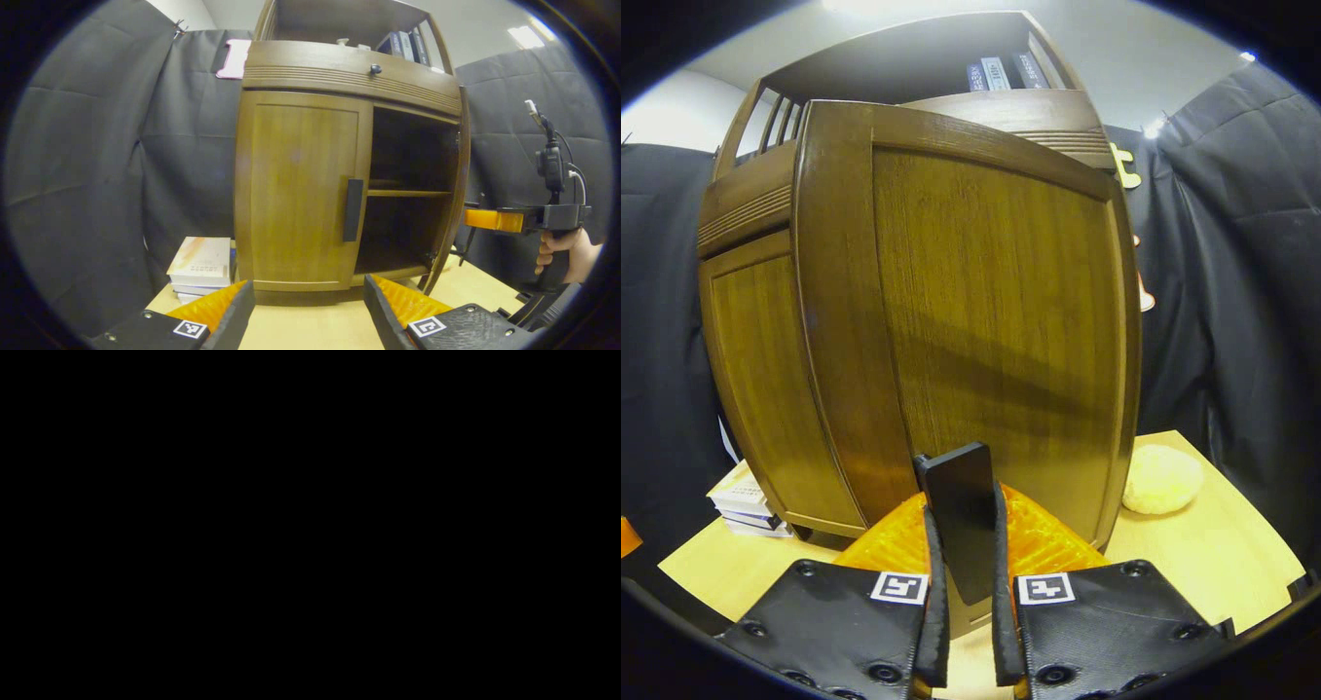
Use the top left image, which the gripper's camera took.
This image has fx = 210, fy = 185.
The depth of point (391,213) exceeds that of point (217,294) by 23 inches.
The distance between the lens and point (430,305) is 3 inches.
In camera coordinates, point (400,168) has a depth of 25 inches.
Going straight from point (400,168) to point (430,305) covers 25 inches.
Measured from the camera, point (236,299) is 4 inches away.
The camera sees point (181,312) at a depth of 3 inches.
Along the camera's viewing axis, point (420,307) is 3 inches out.
In the real scene, point (181,312) and point (420,307) are separated by 5 inches, point to point.
